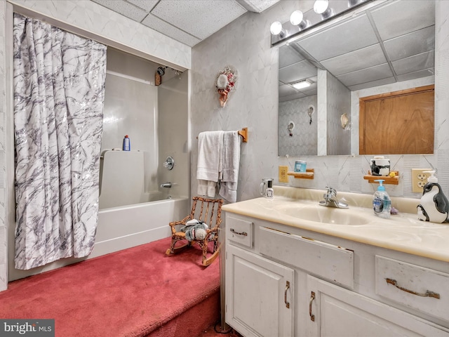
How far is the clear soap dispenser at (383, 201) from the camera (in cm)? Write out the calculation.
Endpoints: (382, 179), (382, 217)
Real size ≈ 18.9 cm
Size in the image = 217 − 179 = 38 px
Focal length ≈ 210 px
Depth = focal length × real size / size in the image = 210 × 18.9 / 38 = 104.4 cm
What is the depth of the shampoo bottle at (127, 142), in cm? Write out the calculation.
Endpoints: (126, 134), (126, 151)
Real size ≈ 20.6 cm
Size in the image = 151 − 134 = 17 px
Depth = focal length × real size / size in the image = 210 × 20.6 / 17 = 254.5 cm
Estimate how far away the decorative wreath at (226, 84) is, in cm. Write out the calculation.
Endpoints: (231, 66), (221, 106)
Real size ≈ 40.3 cm
Size in the image = √((231 − 221)² + (106 − 66)²) = 41 px
Depth = focal length × real size / size in the image = 210 × 40.3 / 41 = 206.4 cm
